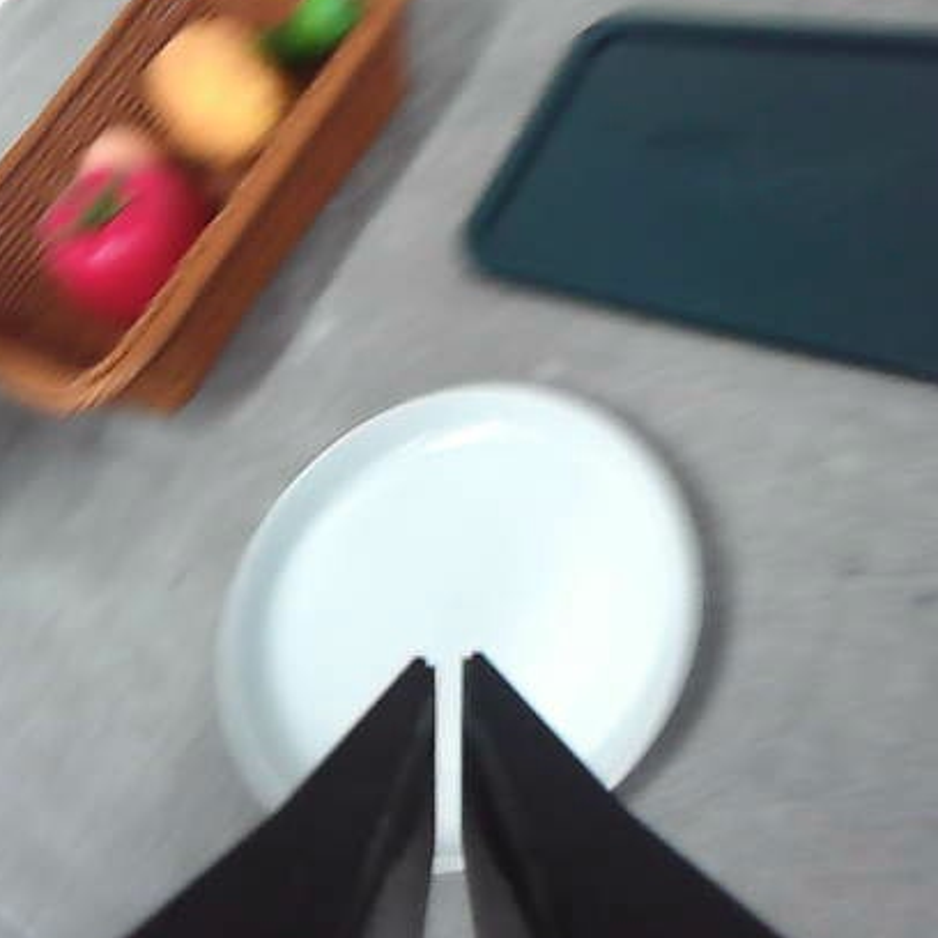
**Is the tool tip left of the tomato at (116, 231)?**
no

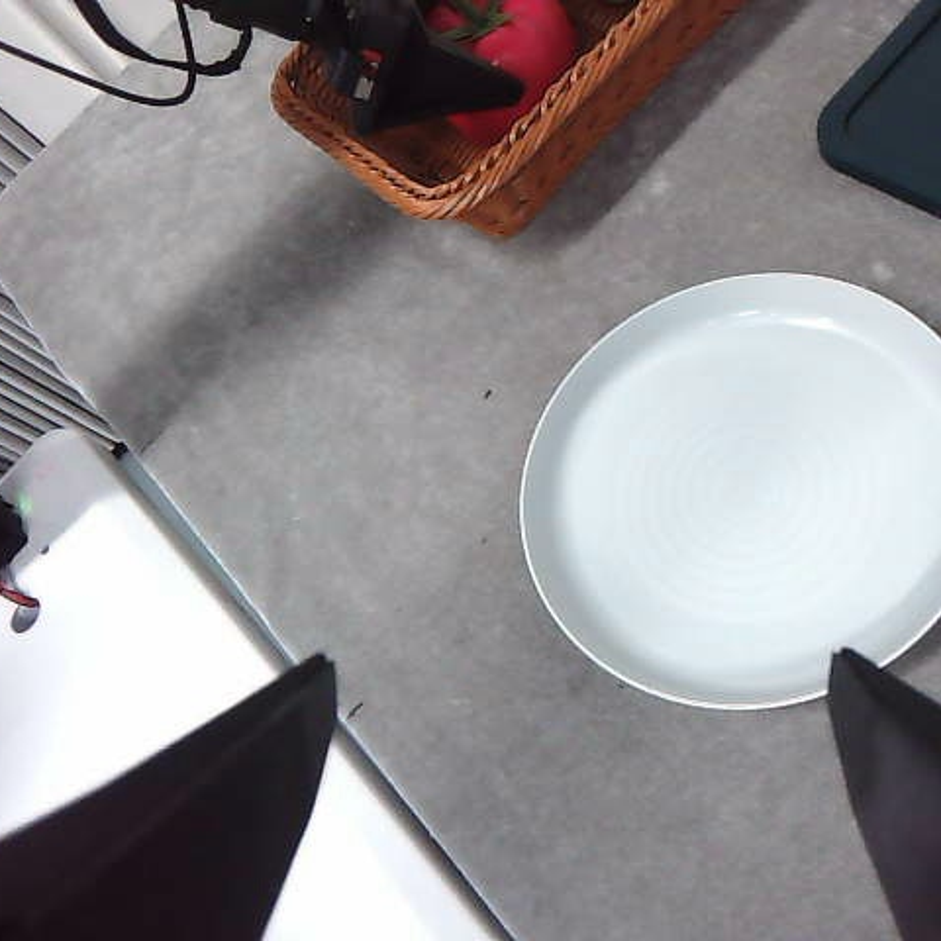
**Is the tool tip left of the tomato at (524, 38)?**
no

